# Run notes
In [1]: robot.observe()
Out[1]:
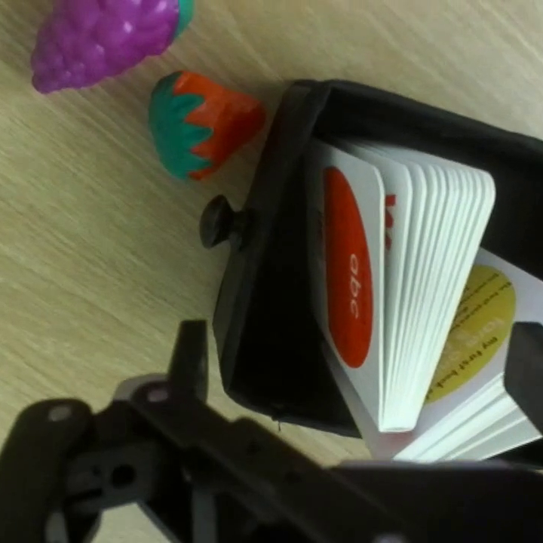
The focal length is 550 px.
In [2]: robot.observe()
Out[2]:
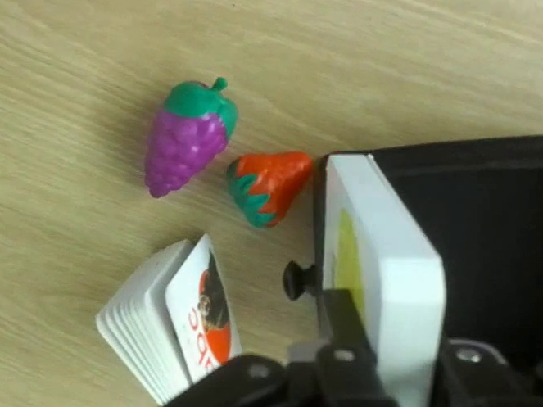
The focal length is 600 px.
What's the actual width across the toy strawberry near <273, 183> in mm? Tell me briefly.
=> 44 millimetres, roughly.
